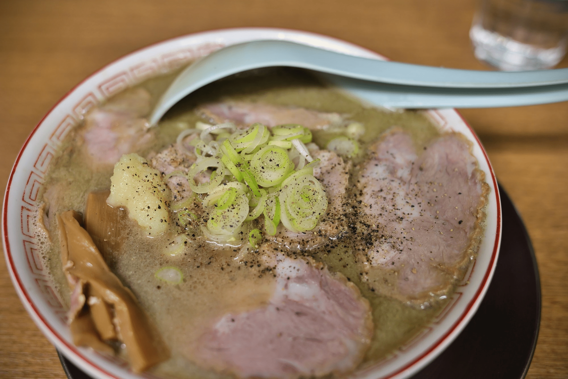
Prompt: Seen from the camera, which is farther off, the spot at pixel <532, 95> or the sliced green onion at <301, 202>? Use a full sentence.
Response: Of the spot at pixel <532, 95> and the sliced green onion at <301, 202>, the one farther from the camera is the spot at pixel <532, 95>.

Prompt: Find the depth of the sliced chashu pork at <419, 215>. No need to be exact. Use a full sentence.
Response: From where the picture was taken, the sliced chashu pork at <419, 215> is about 22 cm away.

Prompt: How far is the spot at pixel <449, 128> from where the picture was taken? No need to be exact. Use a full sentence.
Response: The camera is separated from the spot at pixel <449, 128> by 24 cm.

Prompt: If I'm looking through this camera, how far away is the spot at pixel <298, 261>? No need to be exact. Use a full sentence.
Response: The spot at pixel <298, 261> appears at a camera distance of 20 cm.

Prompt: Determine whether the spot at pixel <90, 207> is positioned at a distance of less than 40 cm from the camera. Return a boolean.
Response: true

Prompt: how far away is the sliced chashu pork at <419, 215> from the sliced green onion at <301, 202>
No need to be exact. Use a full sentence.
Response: The distance from the sliced green onion at <301, 202> to the sliced chashu pork at <419, 215> is 5 cm.

